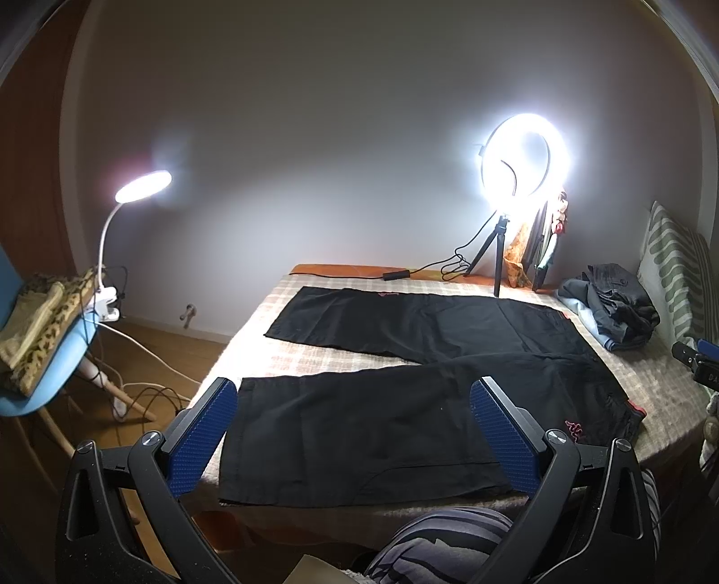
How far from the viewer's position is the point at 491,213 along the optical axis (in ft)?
2.058

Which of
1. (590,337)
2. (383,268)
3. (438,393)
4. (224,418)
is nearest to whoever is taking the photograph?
(224,418)

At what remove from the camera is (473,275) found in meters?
0.698

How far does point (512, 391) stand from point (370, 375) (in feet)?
0.658

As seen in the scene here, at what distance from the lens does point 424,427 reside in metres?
0.287

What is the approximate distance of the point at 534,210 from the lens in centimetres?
58.4

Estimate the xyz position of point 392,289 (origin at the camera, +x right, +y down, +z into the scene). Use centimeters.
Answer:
(8.3, -2.1, 60.4)

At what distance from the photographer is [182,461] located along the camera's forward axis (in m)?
0.062

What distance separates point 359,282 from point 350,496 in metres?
0.479

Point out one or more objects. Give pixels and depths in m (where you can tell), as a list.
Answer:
- clip lamp [143, 184]: 0.287 m
- blue chair [60, 375]
- tripod [499, 241]: 0.620 m
- checked bed cover [314, 355]: 0.410 m

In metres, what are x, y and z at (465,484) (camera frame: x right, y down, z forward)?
(0.113, 0.189, 0.218)

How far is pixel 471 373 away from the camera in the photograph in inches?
13.55

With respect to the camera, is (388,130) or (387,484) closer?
(387,484)

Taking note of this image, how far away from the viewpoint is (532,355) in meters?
0.362

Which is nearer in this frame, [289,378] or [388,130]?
[289,378]

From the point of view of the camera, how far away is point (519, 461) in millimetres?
64

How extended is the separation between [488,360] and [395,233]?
1.414 ft

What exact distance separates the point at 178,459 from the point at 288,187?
0.702 m
